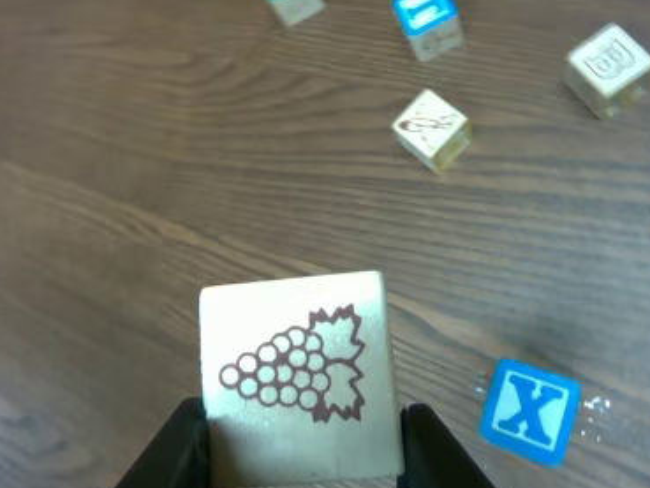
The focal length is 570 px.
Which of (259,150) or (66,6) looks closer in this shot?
(259,150)

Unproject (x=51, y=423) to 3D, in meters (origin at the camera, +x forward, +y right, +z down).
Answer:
(0.392, -0.186, 0.122)

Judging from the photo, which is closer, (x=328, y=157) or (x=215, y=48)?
(x=328, y=157)

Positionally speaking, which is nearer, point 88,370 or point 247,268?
point 247,268

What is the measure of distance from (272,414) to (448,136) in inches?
9.53

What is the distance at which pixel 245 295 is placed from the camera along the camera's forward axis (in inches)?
3.57

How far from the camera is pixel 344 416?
0.086 metres

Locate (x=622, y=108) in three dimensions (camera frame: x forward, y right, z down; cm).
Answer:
(30.2, 16.0, -7.3)

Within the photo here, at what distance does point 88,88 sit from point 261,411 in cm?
43.6

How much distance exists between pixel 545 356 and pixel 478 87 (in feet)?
0.517

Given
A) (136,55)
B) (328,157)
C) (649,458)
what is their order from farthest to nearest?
(136,55)
(328,157)
(649,458)

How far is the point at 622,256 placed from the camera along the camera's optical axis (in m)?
0.285

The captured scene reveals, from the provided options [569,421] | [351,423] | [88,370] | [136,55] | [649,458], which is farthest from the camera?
[136,55]

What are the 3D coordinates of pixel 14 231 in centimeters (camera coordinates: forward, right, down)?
(44.7, -24.4, -1.0)

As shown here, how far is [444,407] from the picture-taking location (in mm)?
301

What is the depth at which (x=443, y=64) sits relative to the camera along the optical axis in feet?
1.135

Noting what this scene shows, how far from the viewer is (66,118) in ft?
1.497

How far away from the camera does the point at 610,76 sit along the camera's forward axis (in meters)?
0.283

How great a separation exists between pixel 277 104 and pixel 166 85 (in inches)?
3.93

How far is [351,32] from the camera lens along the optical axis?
376 mm

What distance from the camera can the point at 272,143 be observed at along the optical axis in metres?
0.379

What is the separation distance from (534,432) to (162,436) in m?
0.159
